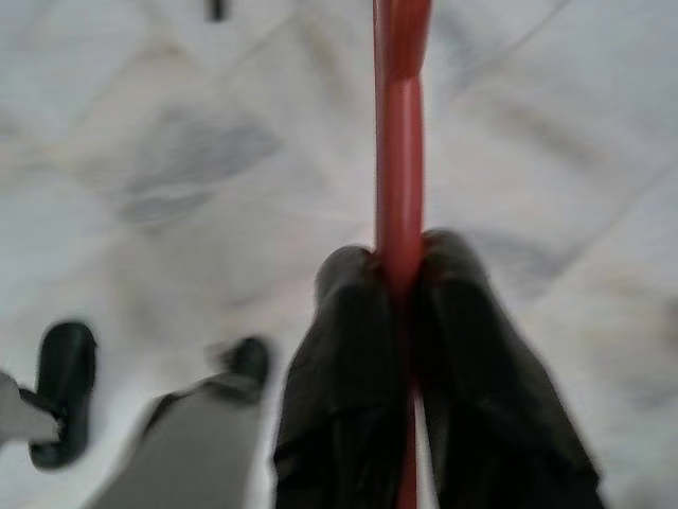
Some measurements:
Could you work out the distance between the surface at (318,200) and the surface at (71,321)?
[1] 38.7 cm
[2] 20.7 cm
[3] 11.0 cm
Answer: 1
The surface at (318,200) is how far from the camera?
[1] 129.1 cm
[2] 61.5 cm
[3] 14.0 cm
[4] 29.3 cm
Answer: 2
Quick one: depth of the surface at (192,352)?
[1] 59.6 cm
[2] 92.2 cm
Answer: 1
